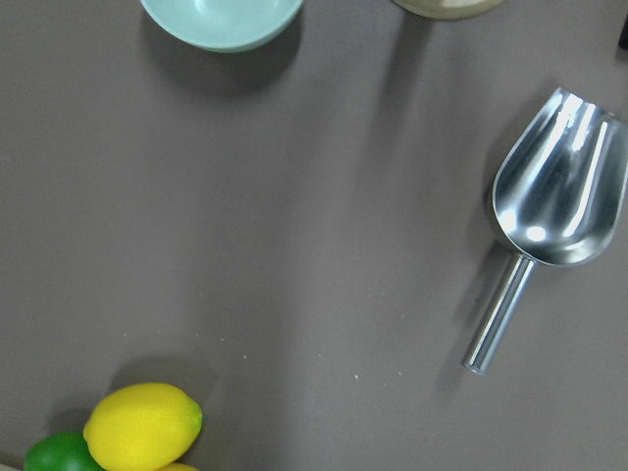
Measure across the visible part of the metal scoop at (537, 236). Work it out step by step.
True size ≈ 22.9 cm
Edge pixels: (471, 370), (602, 109)
Size in pixels = √((602 − 471)² + (370 − 109)²) = 292 px
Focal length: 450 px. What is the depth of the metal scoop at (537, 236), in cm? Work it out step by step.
Distance = focal length × true size ÷ size in pixels = 450 × 22.9 ÷ 292 = 35.3 cm
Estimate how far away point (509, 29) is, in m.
0.373
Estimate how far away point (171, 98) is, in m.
0.385
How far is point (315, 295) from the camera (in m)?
0.387
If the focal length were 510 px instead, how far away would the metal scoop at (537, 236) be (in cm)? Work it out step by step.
Distance = focal length × true size ÷ size in pixels = 510 × 22.9 ÷ 292 = 40.0 cm
